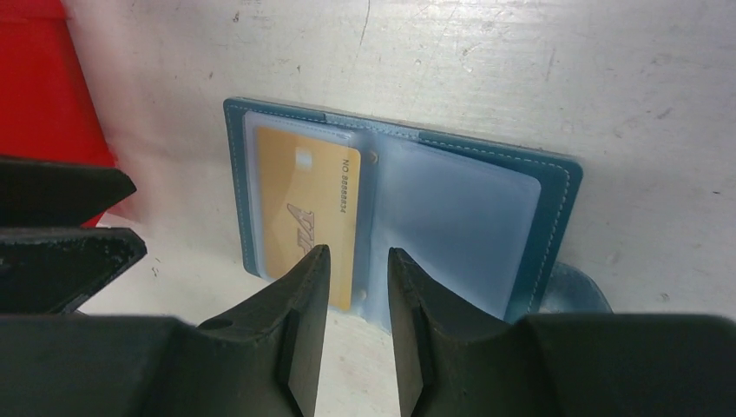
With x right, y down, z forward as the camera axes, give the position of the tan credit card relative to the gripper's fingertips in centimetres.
[-2.3, -3.7, 2.2]
